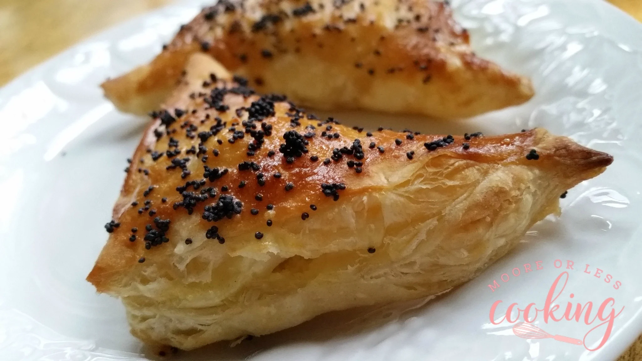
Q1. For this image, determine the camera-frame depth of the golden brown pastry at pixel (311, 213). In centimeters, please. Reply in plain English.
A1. The distance between the camera and the golden brown pastry at pixel (311, 213) comes out to 10.4 centimeters.

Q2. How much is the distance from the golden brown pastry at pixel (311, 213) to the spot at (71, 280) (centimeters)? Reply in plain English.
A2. The estimated distance from the spot at (71, 280) to the golden brown pastry at pixel (311, 213) is 5.6 centimeters.

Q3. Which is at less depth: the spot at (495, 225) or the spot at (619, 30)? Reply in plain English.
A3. Of the spot at (619, 30) and the spot at (495, 225), the one nearer the lens is the spot at (495, 225).

